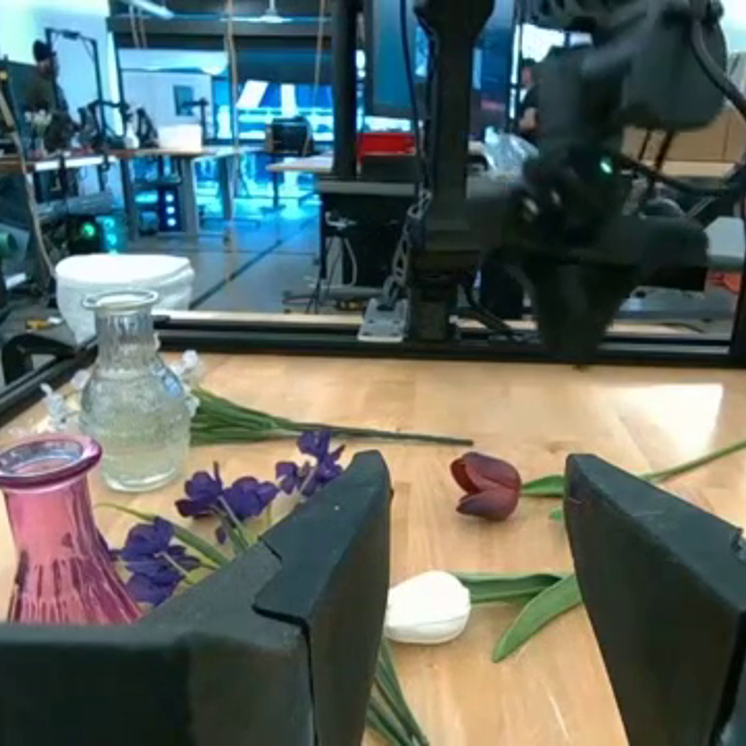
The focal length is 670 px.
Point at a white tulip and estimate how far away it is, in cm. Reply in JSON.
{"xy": [425, 599], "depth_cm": 32.8}
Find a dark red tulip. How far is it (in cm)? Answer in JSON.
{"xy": [485, 475], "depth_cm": 44.0}
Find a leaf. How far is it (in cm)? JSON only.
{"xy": [554, 601], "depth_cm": 35.6}
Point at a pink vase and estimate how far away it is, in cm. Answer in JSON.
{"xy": [30, 465], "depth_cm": 20.6}
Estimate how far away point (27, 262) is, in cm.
402.4
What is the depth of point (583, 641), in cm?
33.5
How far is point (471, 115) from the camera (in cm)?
64.7
